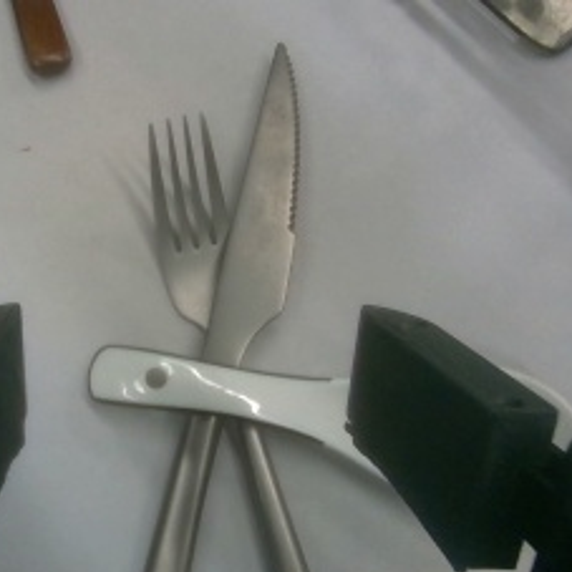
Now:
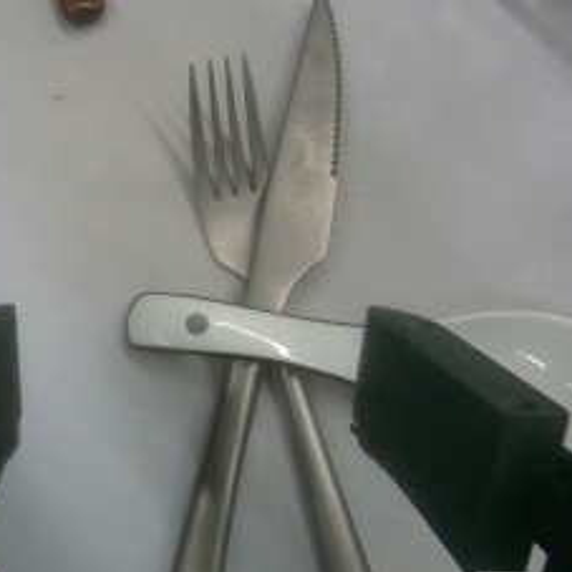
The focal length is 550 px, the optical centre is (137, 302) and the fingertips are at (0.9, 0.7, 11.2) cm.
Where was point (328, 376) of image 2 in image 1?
[286, 431]
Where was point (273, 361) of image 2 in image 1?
[232, 416]
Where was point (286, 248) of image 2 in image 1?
[244, 301]
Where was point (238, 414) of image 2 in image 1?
[197, 466]
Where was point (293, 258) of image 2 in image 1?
[252, 311]
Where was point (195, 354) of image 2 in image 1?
[155, 408]
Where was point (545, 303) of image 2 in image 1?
[495, 352]
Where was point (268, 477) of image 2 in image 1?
[226, 526]
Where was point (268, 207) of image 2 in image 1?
[228, 261]
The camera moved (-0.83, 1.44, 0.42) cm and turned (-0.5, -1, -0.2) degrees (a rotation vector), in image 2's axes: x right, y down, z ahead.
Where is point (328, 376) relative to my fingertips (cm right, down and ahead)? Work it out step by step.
Same point in image 1: (286, 431)
Lens distortion: small
Corrected for the turn = (286, 431) rotated by (0.5, 1, 0.2) degrees = (296, 427)
Disparity in y = 427 - 376 = 51 px
Pixels from centre = 427 - 302 = 125 px
Depth = (focal length * move down - pixels from centre * move ahead) / disparity = (550 * 1.44 - 125 * 0.42) / 51 = (792 - 52.5) / 51 = 739.5 / 51 = 14.5 cm
Right of the camera = (x - centre x) * depth / focal length = (328 - 137) * 14.5 / 550 = 5.0 cm
Down from the camera = (y - centre y) * depth / focal length = (376 - 302) * 14.5 / 550 = 2.0 cm
From the fingertips = (right, down, depth) - fingertips = (5.0, 2.0, 14.5) - (0.9, 0.7, 11.2) = (4.1, 1.3, 3.3) cm
Would closing now pinch that exact spot? no
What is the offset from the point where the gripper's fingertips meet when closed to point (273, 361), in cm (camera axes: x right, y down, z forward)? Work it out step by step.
Same point in image 1: (232, 416)
Lens distortion: small
Corrected for the turn = (232, 416) rotated by (0.5, 1, 0.2) degrees = (241, 412)
Disparity in y = 412 - 361 = 51 px
Pixels from centre = 412 - 302 = 110 px
Depth = (focal length * move down - pixels from centre * move ahead) / disparity = (550 * 1.44 - 110 * 0.42) / 51 = (792 - 46.2) / 51 = 745.8 / 51 = 14.6 cm
Right of the camera = (x - centre x) * depth / focal length = (273 - 137) * 14.6 / 550 = 3.6 cm
Down from the camera = (y - centre y) * depth / focal length = (361 - 302) * 14.6 / 550 = 1.6 cm
From the fingertips = (right, down, depth) - fingertips = (3.6, 1.6, 14.6) - (0.9, 0.7, 11.2) = (2.7, 0.9, 3.4) cm
Would closing now pinch that exact spot? no
